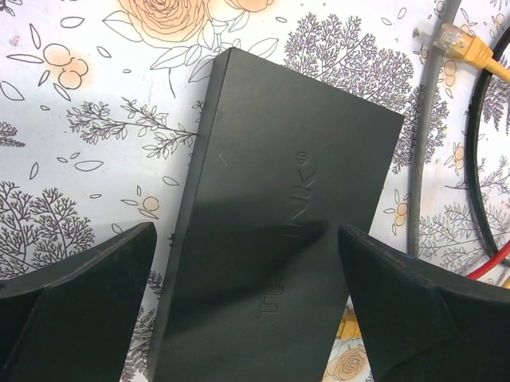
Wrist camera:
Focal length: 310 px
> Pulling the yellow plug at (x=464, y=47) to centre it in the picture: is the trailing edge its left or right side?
right
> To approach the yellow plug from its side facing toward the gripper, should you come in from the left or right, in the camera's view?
left
